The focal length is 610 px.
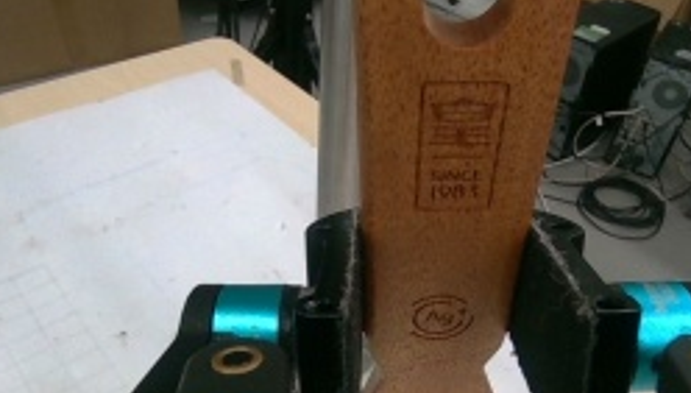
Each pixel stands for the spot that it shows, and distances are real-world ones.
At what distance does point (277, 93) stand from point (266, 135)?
0.299 feet

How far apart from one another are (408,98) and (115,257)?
0.449 metres

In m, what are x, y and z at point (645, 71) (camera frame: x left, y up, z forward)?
(-0.775, 0.324, 1.551)

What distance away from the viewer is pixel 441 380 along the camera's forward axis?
0.332 ft

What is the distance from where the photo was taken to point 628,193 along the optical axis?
1622mm

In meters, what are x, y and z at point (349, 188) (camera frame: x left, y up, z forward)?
(-0.002, 0.003, 0.241)

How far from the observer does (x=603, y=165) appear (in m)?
1.708

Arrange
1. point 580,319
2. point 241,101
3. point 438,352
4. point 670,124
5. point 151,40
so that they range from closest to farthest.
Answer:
point 580,319
point 438,352
point 241,101
point 670,124
point 151,40

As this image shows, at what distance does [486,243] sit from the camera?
0.090m

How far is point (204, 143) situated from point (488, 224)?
1.793 feet

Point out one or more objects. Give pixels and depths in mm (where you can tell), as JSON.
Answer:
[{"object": "spatula", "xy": [455, 252], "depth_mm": 90}, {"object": "pole", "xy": [338, 59]}]

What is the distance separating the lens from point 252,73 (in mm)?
747

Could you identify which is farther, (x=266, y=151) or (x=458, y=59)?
(x=266, y=151)

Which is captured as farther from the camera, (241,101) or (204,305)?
(241,101)

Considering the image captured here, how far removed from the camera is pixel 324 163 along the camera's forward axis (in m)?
0.248

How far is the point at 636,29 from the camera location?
63.35 inches

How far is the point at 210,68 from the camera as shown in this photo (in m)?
0.757
